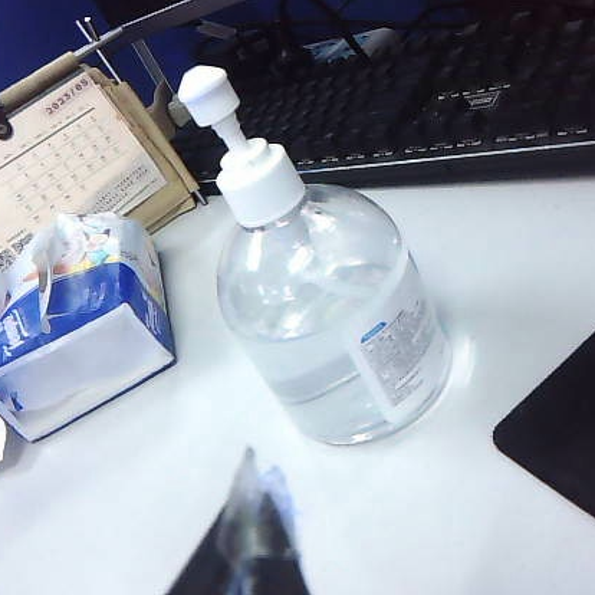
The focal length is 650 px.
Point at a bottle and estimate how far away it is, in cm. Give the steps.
Position in the image: (332, 322)
Endpoints: (203, 66), (394, 431)
Span in the image = sqrt((394 - 203)^2 + (431 - 66)^2) = 412 px
Actual span: about 16.6 cm
Distance = focal length * actual span / span in the image = 650 * 16.6 / 412 = 26.2 cm
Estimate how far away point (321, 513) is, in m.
0.266
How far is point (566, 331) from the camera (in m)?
0.288
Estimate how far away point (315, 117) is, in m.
0.502
